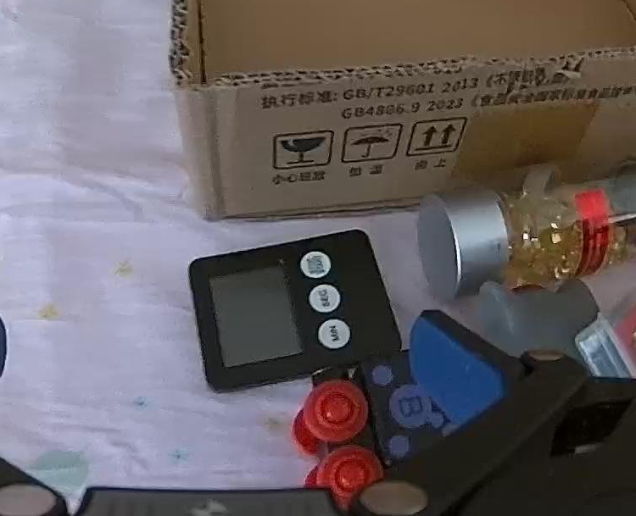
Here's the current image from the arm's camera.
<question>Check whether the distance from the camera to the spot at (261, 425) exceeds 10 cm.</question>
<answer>yes</answer>
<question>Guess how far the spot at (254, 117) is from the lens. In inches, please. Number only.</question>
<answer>7.5</answer>
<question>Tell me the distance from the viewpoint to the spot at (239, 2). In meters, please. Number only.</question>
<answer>0.285</answer>
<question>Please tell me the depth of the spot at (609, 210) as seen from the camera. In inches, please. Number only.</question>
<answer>8.2</answer>
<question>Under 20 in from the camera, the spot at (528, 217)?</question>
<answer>yes</answer>
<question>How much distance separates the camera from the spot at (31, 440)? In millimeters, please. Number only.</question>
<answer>192</answer>
